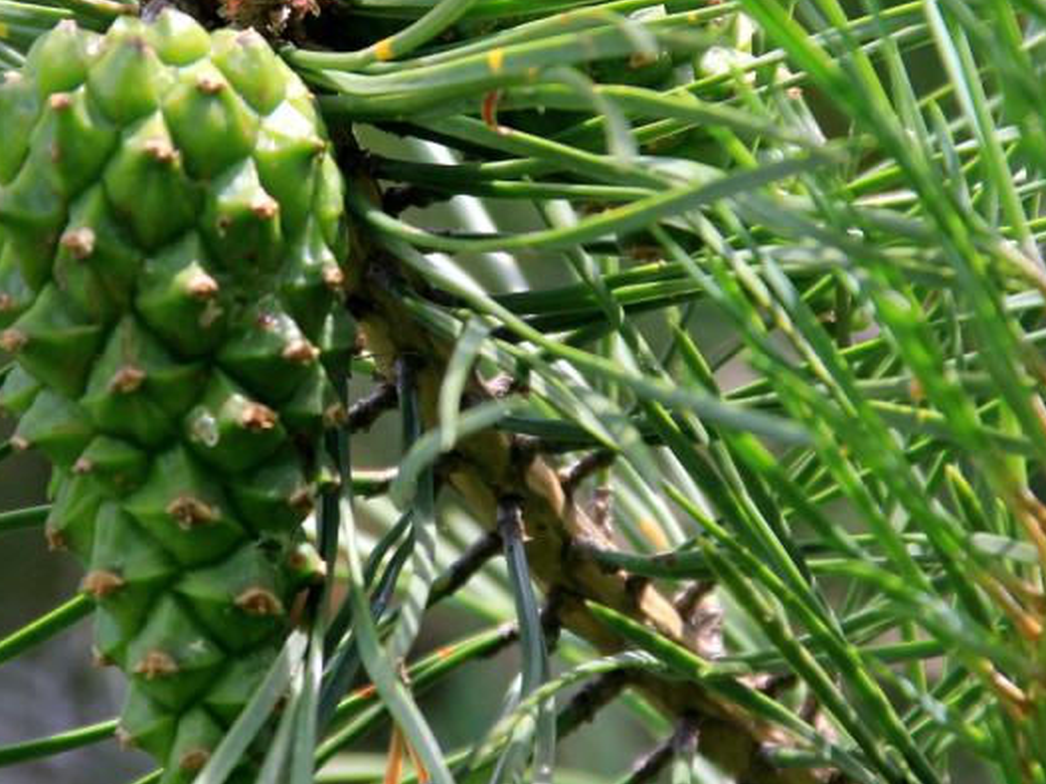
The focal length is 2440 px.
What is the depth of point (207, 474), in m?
0.150
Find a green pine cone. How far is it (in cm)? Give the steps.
Position in the image: (166, 345)
Opposite edges: (142, 20), (205, 765)
Span in pixels = √((205 - 142)² + (765 - 20)²) = 748 px
Real span ≈ 4.6 cm
Depth = focal length · real span / span in pixels = 2440 · 4.6 / 748 = 15.0 cm
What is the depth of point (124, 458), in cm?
14.9
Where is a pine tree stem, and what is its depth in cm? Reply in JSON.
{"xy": [603, 584], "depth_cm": 17.5}
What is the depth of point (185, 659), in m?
0.150
